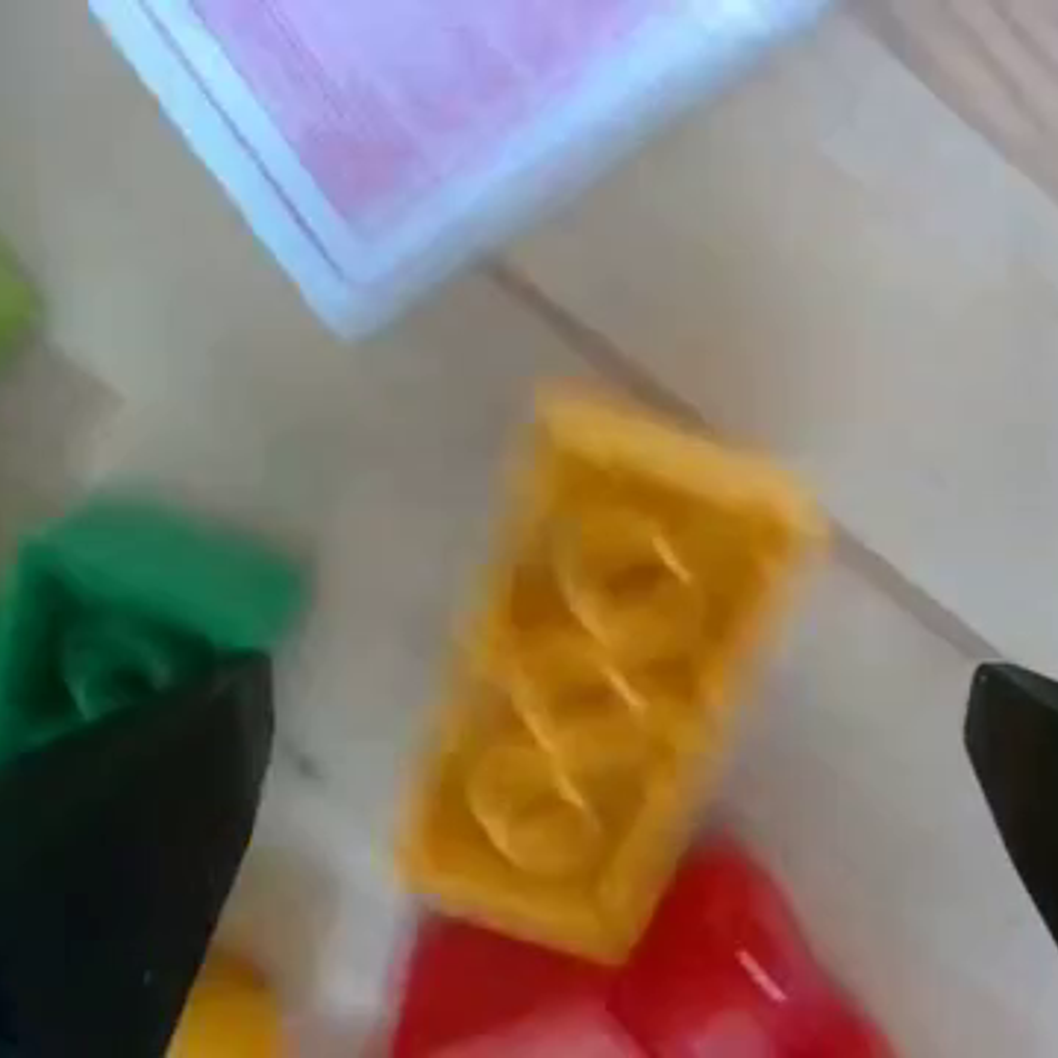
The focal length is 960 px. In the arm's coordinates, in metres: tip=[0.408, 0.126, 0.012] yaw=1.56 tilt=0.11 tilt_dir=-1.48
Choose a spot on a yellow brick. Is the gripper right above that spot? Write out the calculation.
Yellow brick: pixel (601, 683)
Where the gripper would land: (625, 693)
Offset right in the picture ≈ -0.003 m
Offset up in the picture ≈ 0.001 m
Picture right, in the arm's axes = (cos(yaw), sin(yaw)) = (cos(1.56), sin(1.56)) = (0.011, 1.000)
Picture up, in the arm's axes = (-sin(yaw), cos(yaw)) = (-1.000, 0.011)
Move = offset right × picture right + offset up × picture up = -0.003 × (0.011, 1.000) + 0.001 × (-1.000, 0.011) = (-0.001, -0.003) m
New position = tip + move = (0.408, 0.126) + (-0.001, -0.003) = (0.407, 0.123) m
Distance to move = √((-0.001)² + (-0.003)²) = 0.003 m
Lined up (within 0.02 m)? 0.003 < 0.02, so yes
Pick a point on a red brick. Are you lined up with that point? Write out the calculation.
Red brick: pixel (609, 985)
Where the gripper would land: (625, 693)
Offset right in the picture ≈ -0.001 m
Offset up in the picture ≈ -0.039 m
Picture right, in the arm's axes = (cos(yaw), sin(yaw)) = (cos(1.56), sin(1.56)) = (0.011, 1.000)
Picture up, in the arm's axes = (-sin(yaw), cos(yaw)) = (-1.000, 0.011)
Move = offset right × picture right + offset up × picture up = -0.001 × (0.011, 1.000) + (-0.039) × (-1.000, 0.011) = (0.039, -0.001) m
New position = tip + move = (0.408, 0.126) + (0.039, -0.001) = (0.447, 0.125) m
Distance to move = √(0.039² + (-0.001)²) = 0.039 m
Lined up (within 0.02 m)? 0.039 ≥ 0.02, so no
